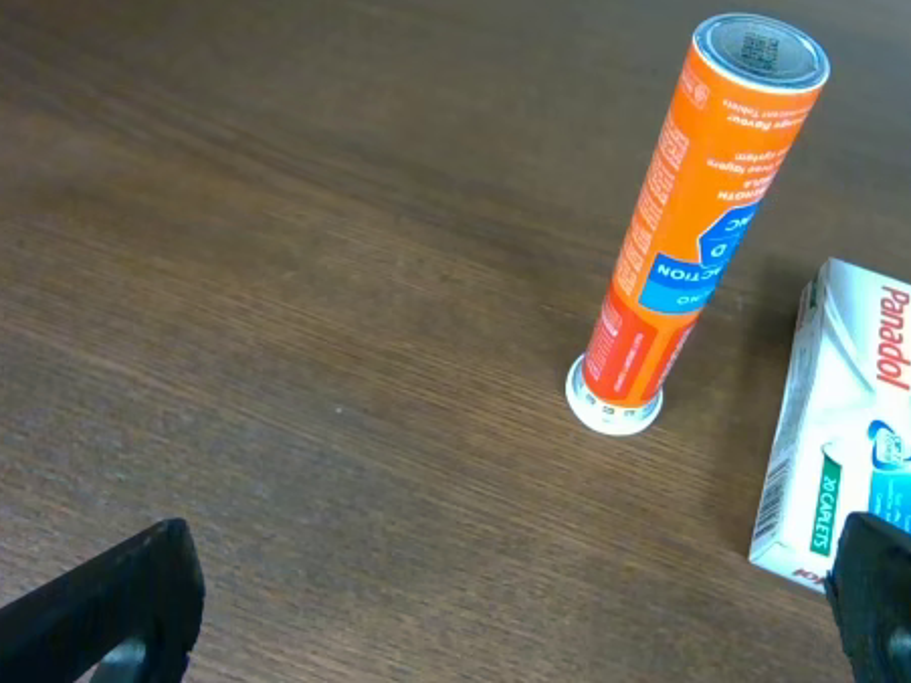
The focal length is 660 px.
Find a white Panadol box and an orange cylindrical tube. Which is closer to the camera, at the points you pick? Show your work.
White Panadol box: at (865, 443), depth ~ 20.7 cm
Orange cylindrical tube: at (756, 67), depth ~ 13.0 cm
Comparison: 13.0 < 20.7
Closer: orange cylindrical tube
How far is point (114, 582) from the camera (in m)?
0.075
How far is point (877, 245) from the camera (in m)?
0.302
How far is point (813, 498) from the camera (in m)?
0.197
